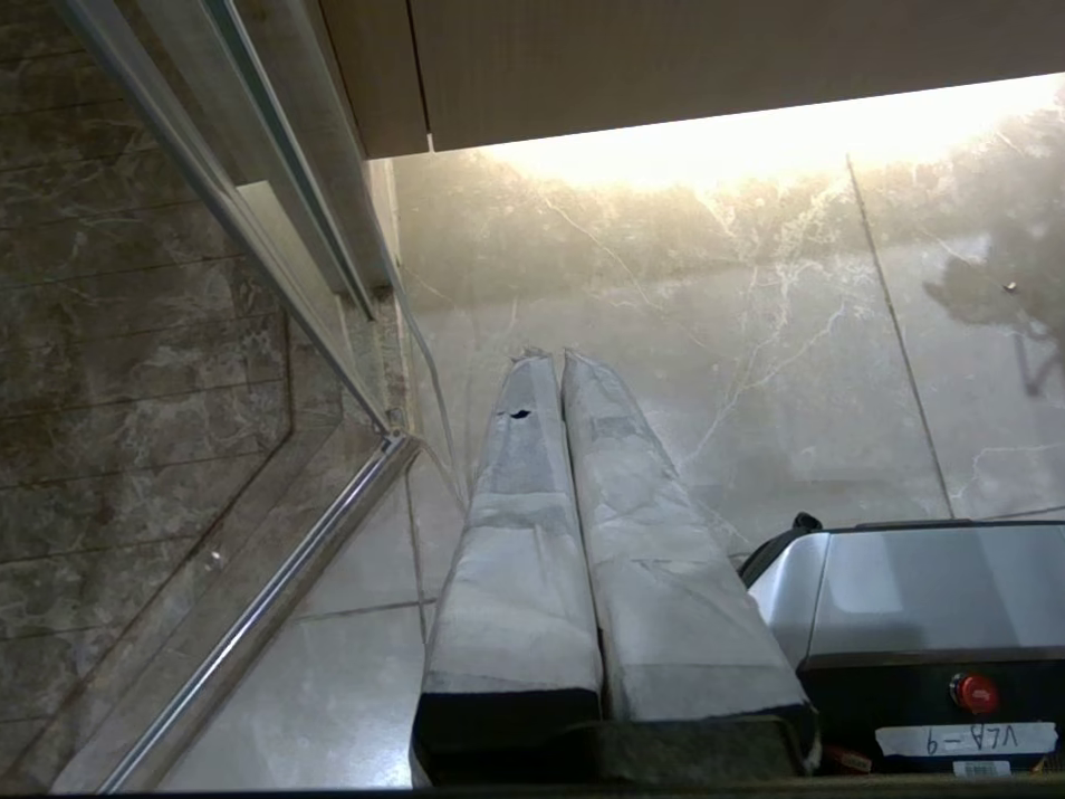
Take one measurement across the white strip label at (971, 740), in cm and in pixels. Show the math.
Actual span ≈ 12.8 cm
Edge pixels: (879, 744), (1057, 738)
Span in pixels = √((1057 − 879)² + (744 − 738)²) = 178 px
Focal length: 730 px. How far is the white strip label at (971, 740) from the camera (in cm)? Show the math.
Depth = focal length × actual span / span in pixels = 730 × 12.8 / 178 = 52.5 cm
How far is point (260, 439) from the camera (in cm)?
80.2
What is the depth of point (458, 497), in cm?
80.3
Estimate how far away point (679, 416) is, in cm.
82.3
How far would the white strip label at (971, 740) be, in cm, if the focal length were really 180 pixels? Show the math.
Depth = focal length × actual span / span in pixels = 180 × 12.8 / 178 = 12.9 cm
